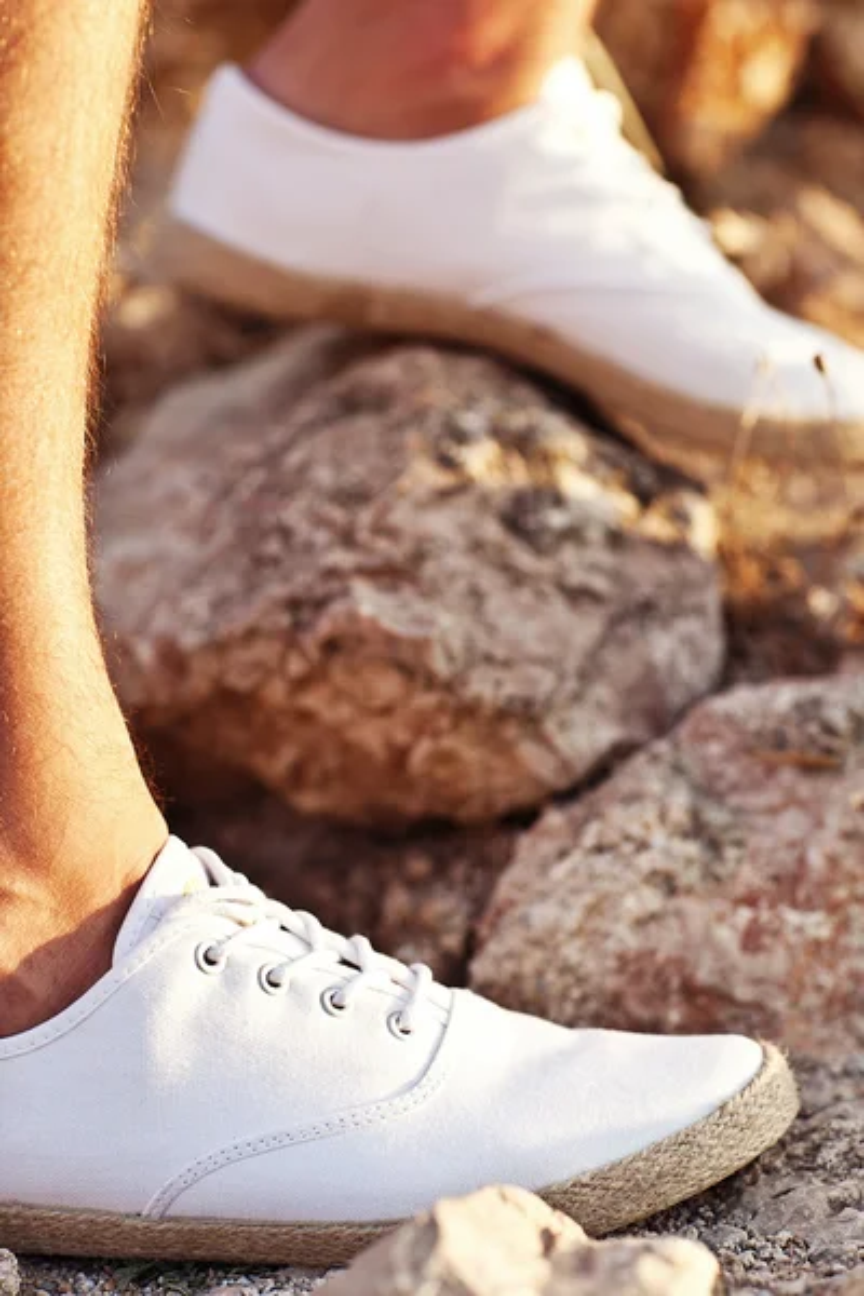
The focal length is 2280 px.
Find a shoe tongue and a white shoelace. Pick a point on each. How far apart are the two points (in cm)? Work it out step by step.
Shoe tongue: at (160, 895), depth: about 64.7 cm
White shoelace: at (316, 942), depth: about 66.6 cm
Difference in the image plane: about 4.6 cm
Depth difference = 66.6 - 64.7 = 1.9 cm
Straight-line distance = sqrt(difference in the image plane^2 + depth difference^2) = sqrt(4.6^2 + 1.9^2) = 5.0 cm
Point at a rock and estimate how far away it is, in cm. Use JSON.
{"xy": [398, 582], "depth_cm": 85.2}
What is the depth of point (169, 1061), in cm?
63.1
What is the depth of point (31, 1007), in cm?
63.5
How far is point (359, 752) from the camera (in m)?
0.855
